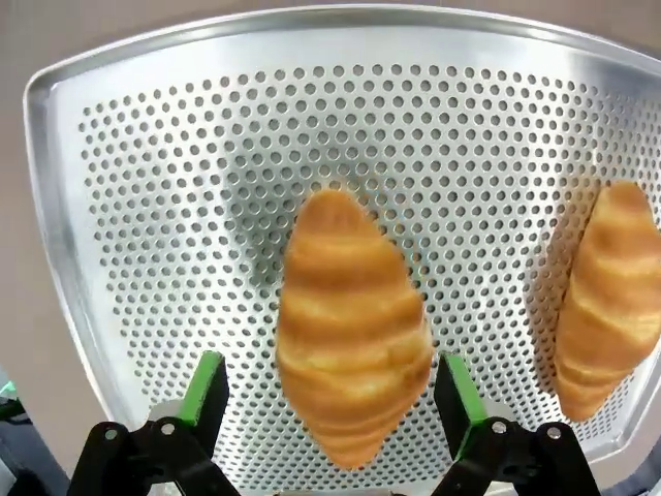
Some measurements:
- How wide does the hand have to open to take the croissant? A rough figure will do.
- 6 cm or so.
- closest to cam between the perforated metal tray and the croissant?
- The croissant is in front.
